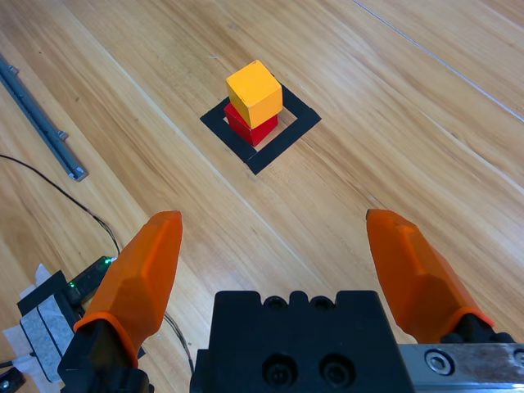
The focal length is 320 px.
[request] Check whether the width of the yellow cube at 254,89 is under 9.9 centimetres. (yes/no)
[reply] yes
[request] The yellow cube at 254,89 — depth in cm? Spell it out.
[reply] thirty centimetres
